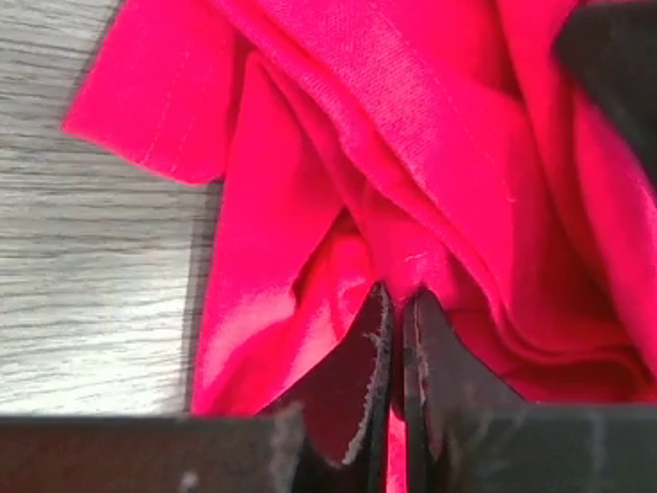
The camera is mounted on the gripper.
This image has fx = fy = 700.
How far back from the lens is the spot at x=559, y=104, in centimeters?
Around 14.0 cm
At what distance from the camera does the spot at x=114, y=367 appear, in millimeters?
Around 164 mm
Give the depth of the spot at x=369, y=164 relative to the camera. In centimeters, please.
Around 13.7 cm
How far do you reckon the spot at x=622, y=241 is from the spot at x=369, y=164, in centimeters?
Around 5.4 cm
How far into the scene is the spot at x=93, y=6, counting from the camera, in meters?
Around 0.136 m
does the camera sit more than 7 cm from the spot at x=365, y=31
Yes
